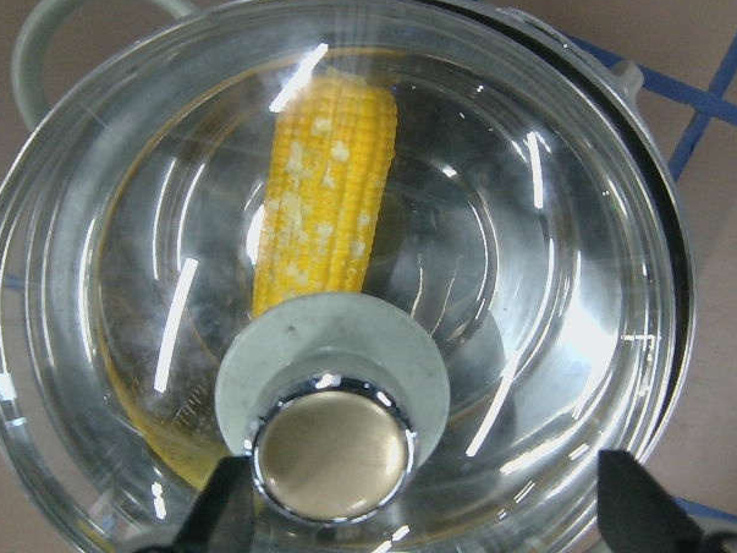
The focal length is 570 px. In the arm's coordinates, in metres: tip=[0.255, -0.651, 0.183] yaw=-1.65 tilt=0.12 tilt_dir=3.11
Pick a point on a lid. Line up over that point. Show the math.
Lid: pixel (529, 244)
Where the gripper would land: (420, 464)
Gap right in the image: about 0.060 m
Gap up in the image: about 0.038 m
Image right, in the arm's axes = (cos(yaw), sin(yaw)) = (cos(-1.65), sin(-1.65)) = (-0.079, -0.997)
Image up, in the arm's axes = (-sin(yaw), cos(yaw)) = (0.997, -0.079)
Move = gap right * image right + gap up * image up = 0.060 * (-0.079, -0.997) + 0.038 * (0.997, -0.079) = (0.033, -0.063) m
Goal = tip + move = (0.255, -0.651) + (0.033, -0.063) = (0.288, -0.714) m
Distance to move = sqrt(0.033^2 + (-0.063)^2) = 0.071 m
Lined up before the move (within 0.02 m)? 0.071 >= 0.02, so no
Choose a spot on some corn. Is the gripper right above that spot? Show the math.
Corn: pixel (334, 137)
Where the gripper would land: (420, 464)
Gap right in the image: about -0.026 m
Gap up in the image: about 0.089 m
Image right, in the arm's axes = (cos(yaw), sin(yaw)) = (cos(-1.65), sin(-1.65)) = (-0.079, -0.997)
Image up, in the arm's axes = (-sin(yaw), cos(yaw)) = (0.997, -0.079)
Move = gap right * image right + gap up * image up = -0.026 * (-0.079, -0.997) + 0.089 * (0.997, -0.079) = (0.091, 0.019) m
Goal = tip + move = (0.255, -0.651) + (0.091, 0.019) = (0.346, -0.632) m
Distance to move = sqrt(0.091^2 + 0.019^2) = 0.093 m
Lined up (within 0.02 m)? 0.093 >= 0.02, so no
